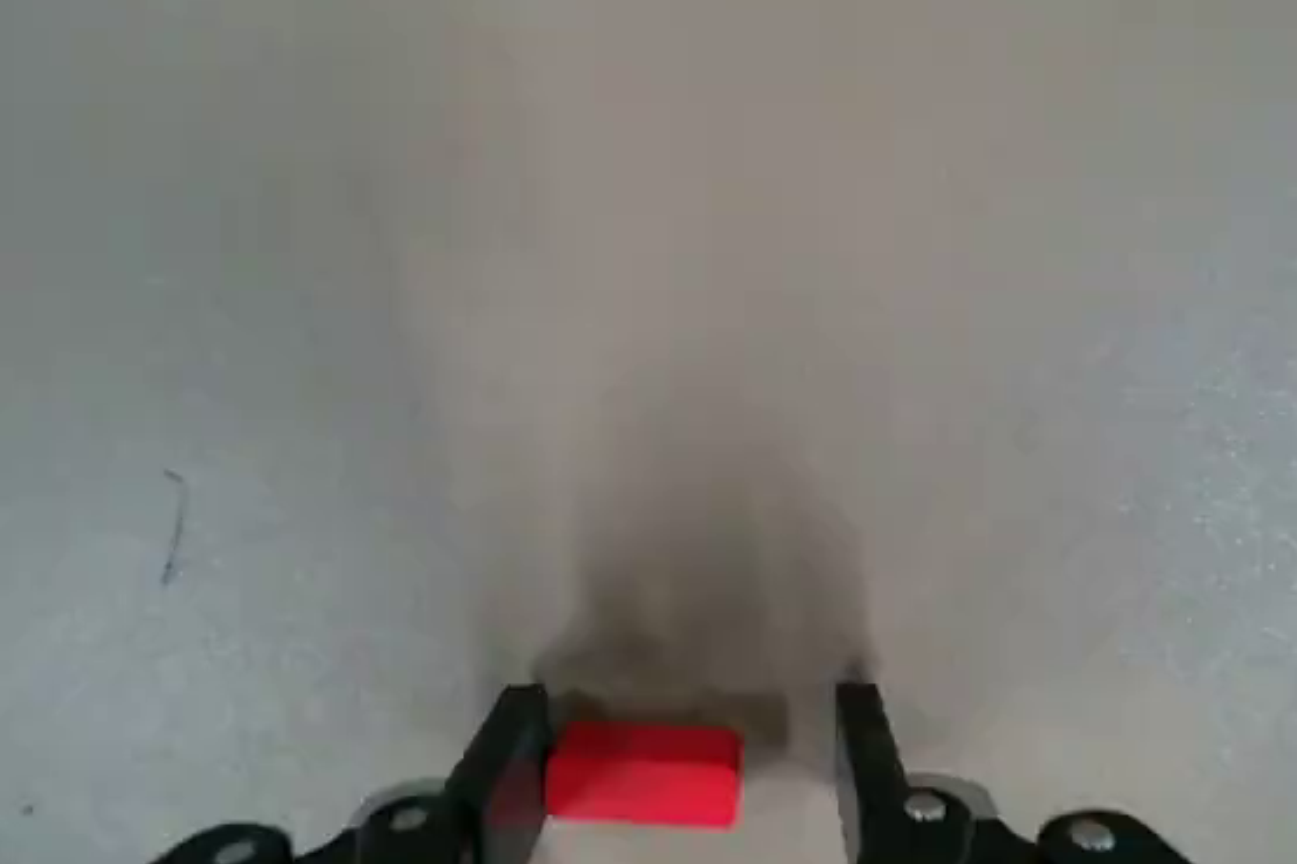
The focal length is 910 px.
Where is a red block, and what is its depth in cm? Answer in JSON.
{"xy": [612, 771], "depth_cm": 14.8}
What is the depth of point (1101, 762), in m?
0.155
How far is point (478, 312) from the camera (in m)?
0.150
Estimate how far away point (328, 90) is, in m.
0.146
